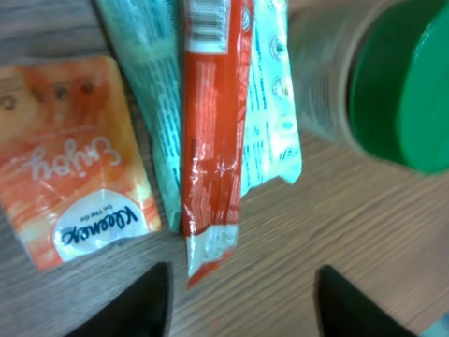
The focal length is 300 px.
- Turn this photo upside down. Is the gripper then to the left or right of the packet @ <39, 117>?
- left
- If this photo were rotated 180 degrees, would the round container @ <401, 64> end up right of centre?
- no
